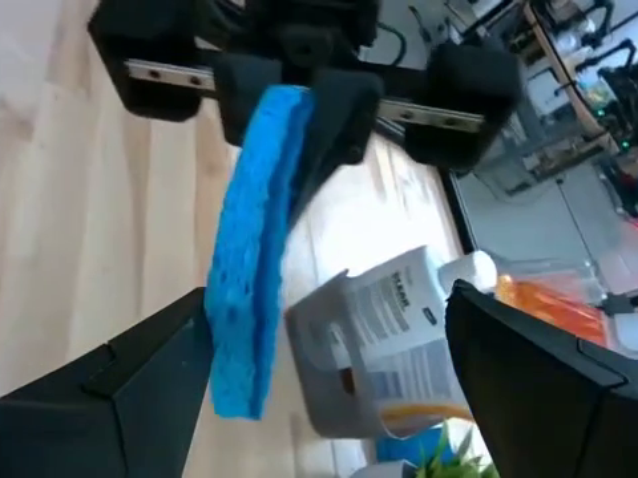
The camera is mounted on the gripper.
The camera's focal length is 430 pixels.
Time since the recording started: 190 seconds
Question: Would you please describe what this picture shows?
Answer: A soft blue strip is seen close up between black gripper parts above a pale wooden surface, with a grey bin holding a labelled white container, some green leaves and a cluttered area in the background.

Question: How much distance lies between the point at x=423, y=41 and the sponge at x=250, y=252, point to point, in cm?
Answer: 435.2

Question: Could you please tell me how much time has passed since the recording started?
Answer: 190 seconds have passed since the recording started.

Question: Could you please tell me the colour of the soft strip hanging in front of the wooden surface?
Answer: The soft strip is bright blue.

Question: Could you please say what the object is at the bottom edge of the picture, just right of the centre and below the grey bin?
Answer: It looks like a plant with green leaves.

